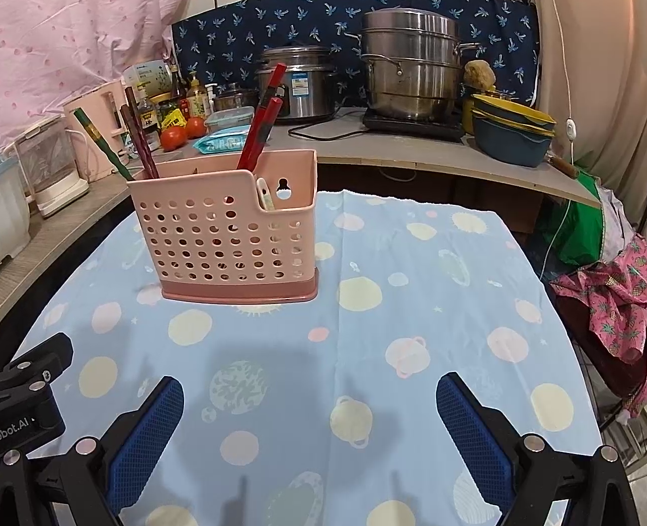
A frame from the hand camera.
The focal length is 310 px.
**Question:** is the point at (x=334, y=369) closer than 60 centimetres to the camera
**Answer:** Yes

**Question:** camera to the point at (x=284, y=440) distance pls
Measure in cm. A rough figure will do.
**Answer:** I'd estimate 21 centimetres.

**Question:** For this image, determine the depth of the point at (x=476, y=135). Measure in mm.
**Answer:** That's 715 millimetres.

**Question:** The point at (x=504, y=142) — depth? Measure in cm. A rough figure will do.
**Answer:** It's 62 centimetres away.

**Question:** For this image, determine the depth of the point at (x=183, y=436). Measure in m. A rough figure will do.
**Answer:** Looks like 0.20 metres.

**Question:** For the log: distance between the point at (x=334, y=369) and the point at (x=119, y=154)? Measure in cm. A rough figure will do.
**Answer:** About 78 centimetres.

